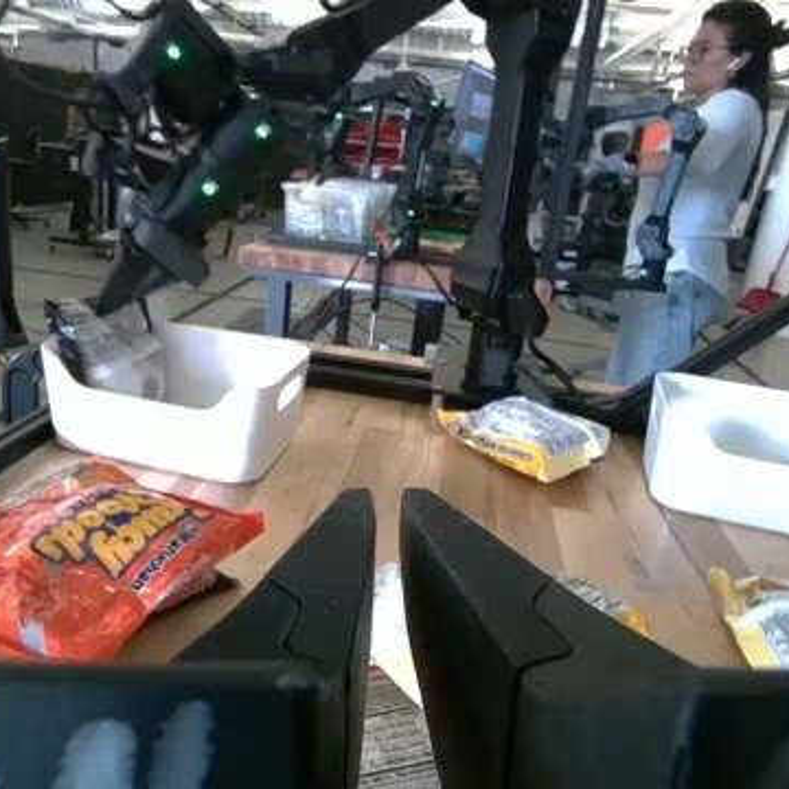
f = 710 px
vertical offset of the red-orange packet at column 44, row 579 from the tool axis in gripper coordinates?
The up/down move of the end effector in its own frame that lines it up with the red-orange packet at column 44, row 579 is 12.4 cm down.

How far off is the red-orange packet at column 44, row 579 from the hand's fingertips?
Right now, the red-orange packet at column 44, row 579 is 24.9 cm from the gripper tips.

